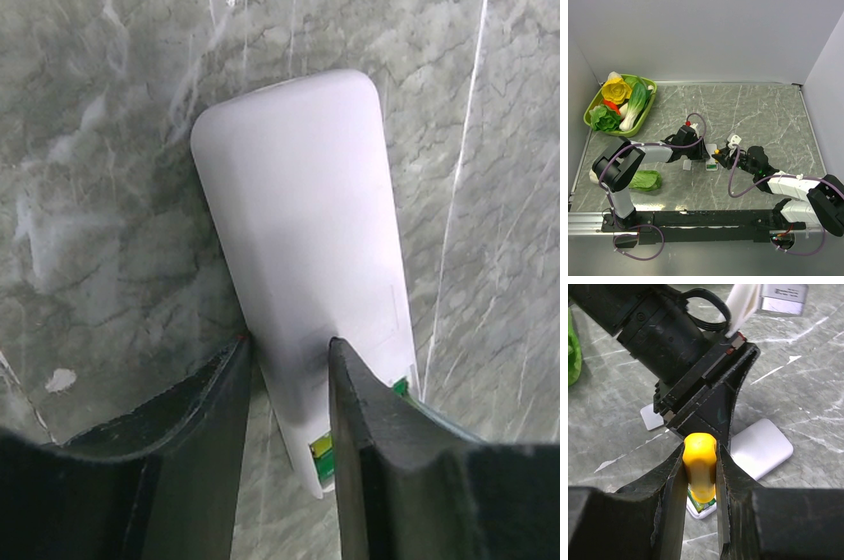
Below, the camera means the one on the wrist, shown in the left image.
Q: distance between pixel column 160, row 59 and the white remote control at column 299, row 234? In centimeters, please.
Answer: about 5.5 cm
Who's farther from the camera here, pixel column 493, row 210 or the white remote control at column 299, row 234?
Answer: pixel column 493, row 210
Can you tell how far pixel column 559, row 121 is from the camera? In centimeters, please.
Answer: about 21.6 cm
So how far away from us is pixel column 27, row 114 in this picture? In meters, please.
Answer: about 0.111 m
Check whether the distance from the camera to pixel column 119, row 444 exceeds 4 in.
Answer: no
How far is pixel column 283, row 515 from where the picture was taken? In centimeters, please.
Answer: about 18.2 cm
